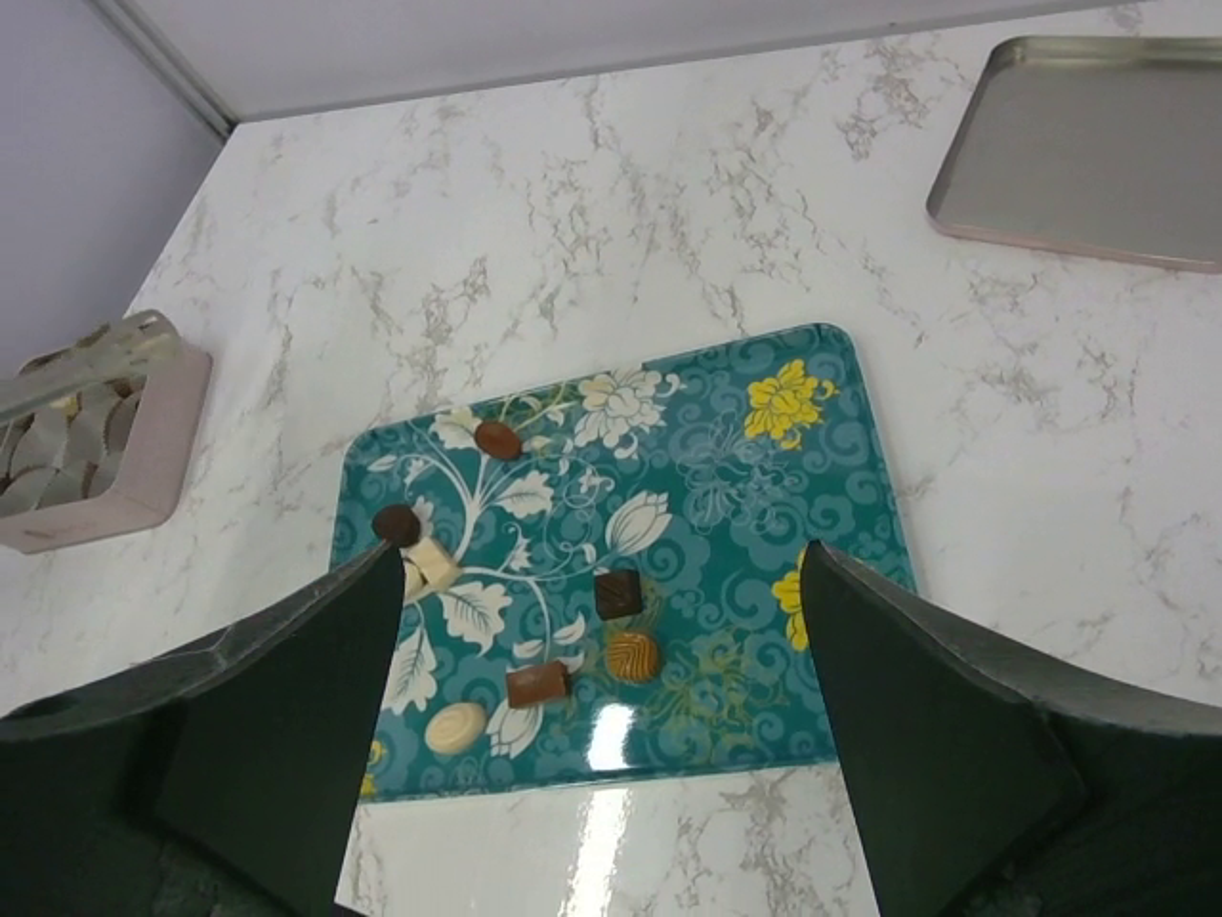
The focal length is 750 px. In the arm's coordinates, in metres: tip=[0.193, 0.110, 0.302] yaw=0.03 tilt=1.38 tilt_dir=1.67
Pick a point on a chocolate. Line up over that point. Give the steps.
Chocolate: pixel (531, 686)
Going straight down, the gripper lands at: (789, 750)
Error right in the picture ≈ -0.140 m
Error up in the picture ≈ 0.040 m
Picture right, in the arm's axes = (cos(yaw), sin(yaw)) = (cos(0.03), sin(0.03)) = (1.000, 0.030)
Picture up, in the arm's axes = (-sin(yaw), cos(yaw)) = (-0.030, 1.000)
Move = error right · picture right + error up · picture up = -0.140 · (1.000, 0.030) + 0.040 · (-0.030, 1.000) = (-0.141, 0.036) m
New position = tip + move = (0.193, 0.110) + (-0.141, 0.036) = (0.052, 0.146) m
Length of the move = √((-0.141)² + 0.036²) = 0.146 m
Already lined up (within 0.02 m)? 0.146 ≥ 0.02, so no
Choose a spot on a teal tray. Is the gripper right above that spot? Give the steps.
Teal tray: pixel (694, 469)
Going straight down, the gripper lands at: (789, 750)
Error right in the picture ≈ -0.039 m
Error up in the picture ≈ 0.172 m
Picture right, in the arm's axes = (cos(yaw), sin(yaw)) = (cos(0.03), sin(0.03)) = (1.000, 0.030)
Picture up, in the arm's axes = (-sin(yaw), cos(yaw)) = (-0.030, 1.000)
Move = error right · picture right + error up · picture up = -0.039 · (1.000, 0.030) + 0.172 · (-0.030, 1.000) = (-0.044, 0.171) m
New position = tip + move = (0.193, 0.110) + (-0.044, 0.171) = (0.149, 0.281) m
Length of the move = √((-0.044)² + 0.171²) = 0.177 m
Lined up (within 0.02 m)? 0.177 ≥ 0.02, so no
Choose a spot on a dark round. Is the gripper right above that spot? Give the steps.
Dark round: pixel (396, 524)
Going straight down, the gripper lands at: (789, 750)
Error right in the picture ≈ -0.245 m
Error up in the picture ≈ 0.156 m
Picture right, in the arm's axes = (cos(yaw), sin(yaw)) = (cos(0.03), sin(0.03)) = (1.000, 0.030)
Picture up, in the arm's axes = (-sin(yaw), cos(yaw)) = (-0.030, 1.000)
Move = error right · picture right + error up · picture up = -0.245 · (1.000, 0.030) + 0.156 · (-0.030, 1.000) = (-0.250, 0.149) m
New position = tip + move = (0.193, 0.110) + (-0.250, 0.149) = (-0.057, 0.259) m
Length of the move = √((-0.250)² + 0.149²) = 0.291 m
Lined up (within 0.02 m)? 0.291 ≥ 0.02, so no
